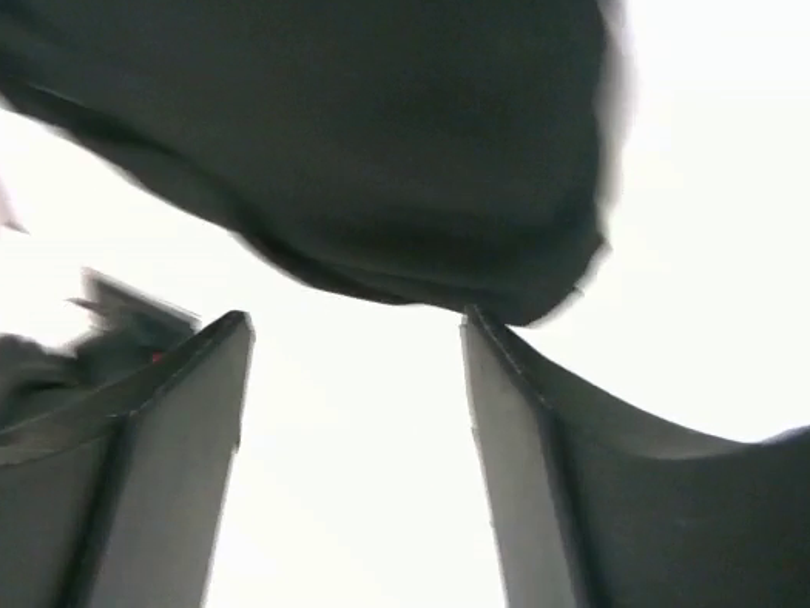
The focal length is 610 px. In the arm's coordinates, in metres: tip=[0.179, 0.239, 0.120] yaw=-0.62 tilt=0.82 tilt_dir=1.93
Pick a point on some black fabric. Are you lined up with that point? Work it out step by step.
Black fabric: at (346, 64)
Spot straight below the gripper: (531, 212)
Gap right in the picture ~ -0.069 m
Gap up in the picture ~ 0.044 m
Picture right, in the arm's axes = (cos(yaw), sin(yaw)) = (cos(-0.62), sin(-0.62)) = (0.814, -0.581)
Picture up, in the arm's axes = (-sin(yaw), cos(yaw)) = (0.581, 0.814)
Move = gap right * picture right + gap up * picture up = -0.069 * (0.814, -0.581) + 0.044 * (0.581, 0.814) = (-0.031, 0.076) m
Goal = tip + move = (0.179, 0.239) + (-0.031, 0.076) = (0.148, 0.315) m
Length of the move = sqrt((-0.031)**2 + 0.076**2) = 0.082 m
Lined up (within 0.02 m)? 0.082 >= 0.02, so no
